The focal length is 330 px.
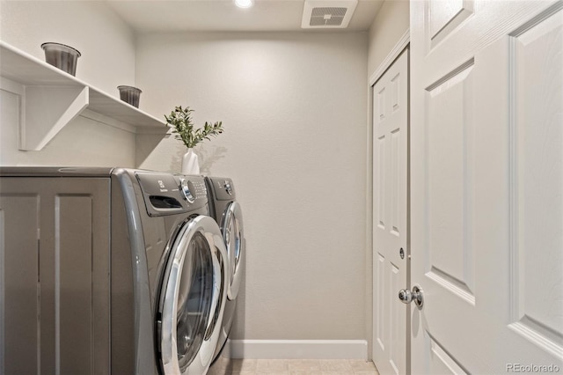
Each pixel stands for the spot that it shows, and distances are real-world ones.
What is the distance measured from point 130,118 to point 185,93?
49 cm

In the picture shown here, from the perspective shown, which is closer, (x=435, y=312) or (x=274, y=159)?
(x=435, y=312)

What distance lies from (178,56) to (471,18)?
2.14 m

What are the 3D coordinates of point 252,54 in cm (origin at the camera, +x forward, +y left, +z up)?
(243, 21, 97)

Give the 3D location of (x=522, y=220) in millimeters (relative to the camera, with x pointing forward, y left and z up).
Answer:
(604, -437, -60)

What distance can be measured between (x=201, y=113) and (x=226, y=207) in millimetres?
896

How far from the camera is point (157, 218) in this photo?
93 cm

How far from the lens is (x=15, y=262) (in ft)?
2.97

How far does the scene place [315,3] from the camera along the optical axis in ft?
6.34

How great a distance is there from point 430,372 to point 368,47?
2.12 m

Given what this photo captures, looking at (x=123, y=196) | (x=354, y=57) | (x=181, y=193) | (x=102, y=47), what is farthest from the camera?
(x=354, y=57)

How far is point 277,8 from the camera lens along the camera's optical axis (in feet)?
6.86

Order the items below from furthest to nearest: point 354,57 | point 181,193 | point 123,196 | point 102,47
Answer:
1. point 354,57
2. point 102,47
3. point 181,193
4. point 123,196

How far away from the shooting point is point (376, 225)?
2.28 m

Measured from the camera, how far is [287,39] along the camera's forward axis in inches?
95.3

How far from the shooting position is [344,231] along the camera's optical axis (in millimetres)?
2439

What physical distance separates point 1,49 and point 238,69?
61.8 inches

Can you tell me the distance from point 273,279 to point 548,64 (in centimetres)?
215

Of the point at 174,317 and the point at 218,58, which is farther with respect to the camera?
the point at 218,58

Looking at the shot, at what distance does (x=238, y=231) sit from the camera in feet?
6.95

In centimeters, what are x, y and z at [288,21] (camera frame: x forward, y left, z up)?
(226, -5, 113)

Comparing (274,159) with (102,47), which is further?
(274,159)

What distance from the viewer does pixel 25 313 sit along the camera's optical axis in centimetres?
91
